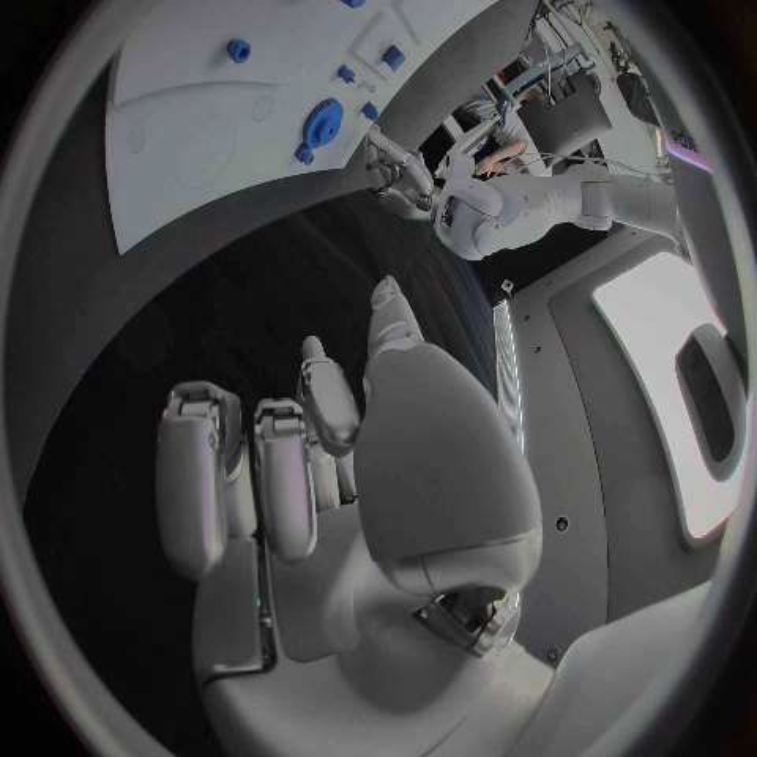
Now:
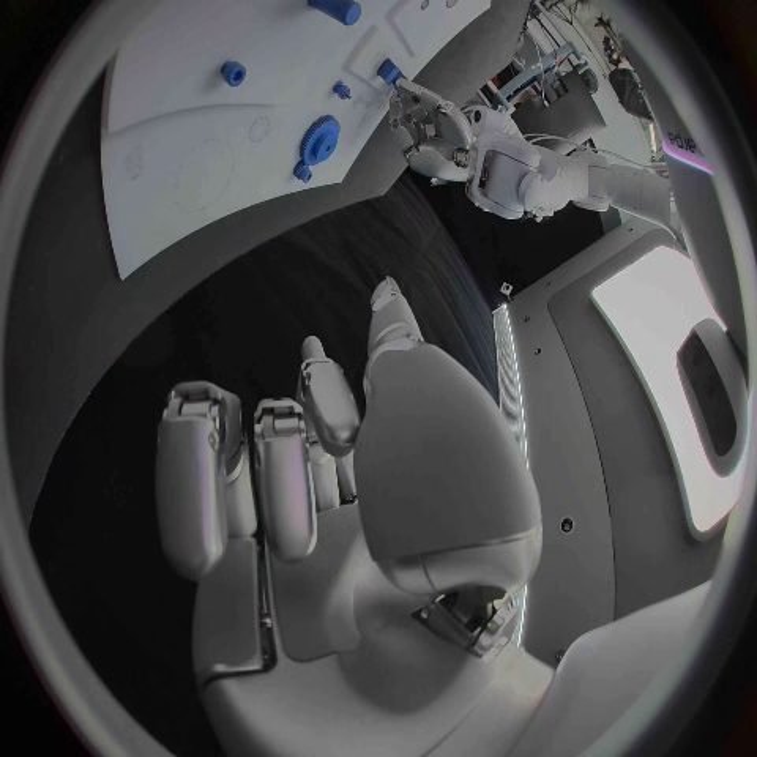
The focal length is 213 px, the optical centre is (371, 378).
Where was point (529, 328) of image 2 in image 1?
[529, 327]
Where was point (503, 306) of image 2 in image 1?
[504, 303]
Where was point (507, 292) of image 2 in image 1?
[508, 289]
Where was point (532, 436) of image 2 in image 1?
[530, 434]
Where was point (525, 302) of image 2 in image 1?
[526, 299]
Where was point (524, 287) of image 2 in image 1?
[525, 285]
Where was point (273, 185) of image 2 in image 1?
[275, 166]
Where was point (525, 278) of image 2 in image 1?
[527, 276]
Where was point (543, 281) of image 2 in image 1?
[545, 280]
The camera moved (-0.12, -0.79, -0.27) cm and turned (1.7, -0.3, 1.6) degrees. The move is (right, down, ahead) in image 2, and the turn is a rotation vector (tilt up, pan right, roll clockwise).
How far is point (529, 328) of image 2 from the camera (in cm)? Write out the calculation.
In image 1: (529, 327)
Lens distortion: too large to triangulate
Estimated depth: about 222.1 cm
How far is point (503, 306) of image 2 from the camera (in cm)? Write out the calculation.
In image 1: (504, 303)
Lens distortion: too large to triangulate
Estimated depth: about 295.2 cm
